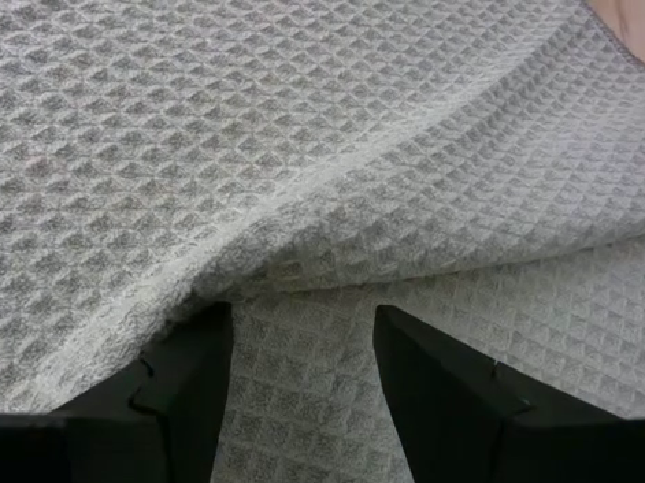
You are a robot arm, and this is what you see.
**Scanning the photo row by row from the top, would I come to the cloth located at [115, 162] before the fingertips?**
yes

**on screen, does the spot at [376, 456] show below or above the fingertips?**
below

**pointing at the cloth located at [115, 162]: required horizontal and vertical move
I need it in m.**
left by 0.049, up by 0.038

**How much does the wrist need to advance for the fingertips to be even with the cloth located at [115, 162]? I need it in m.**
0.017

